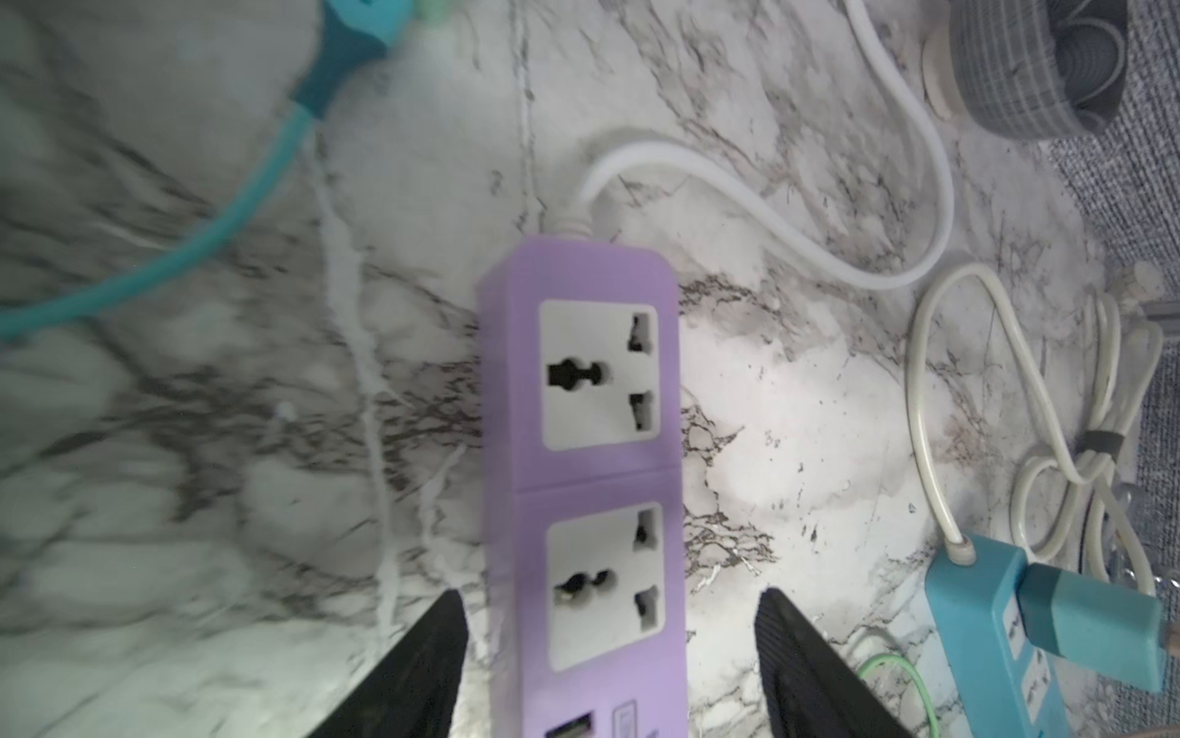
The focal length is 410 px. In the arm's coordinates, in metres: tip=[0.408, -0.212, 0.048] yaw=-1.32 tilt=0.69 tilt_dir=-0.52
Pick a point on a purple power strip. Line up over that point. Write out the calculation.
Purple power strip: pixel (594, 448)
Going straight down, the gripper lands at: (602, 609)
Offset right in the image ≈ -0.002 m
Offset up in the image ≈ 0.036 m
Image right, in the arm's axes = (cos(yaw), sin(yaw)) = (cos(-1.32), sin(-1.32)) = (0.248, -0.969)
Image up, in the arm's axes = (-sin(yaw), cos(yaw)) = (0.969, 0.248)
Move = offset right × image right + offset up × image up = -0.002 × (0.248, -0.969) + 0.036 × (0.969, 0.248) = (0.034, 0.011) m
Target = tip + move = (0.408, -0.212) + (0.034, 0.011) = (0.442, -0.201) m
Distance to move = √(0.034² + 0.011²) = 0.036 m
Lined up to begin with (within 0.02 m)? 0.036 ≥ 0.02, so no
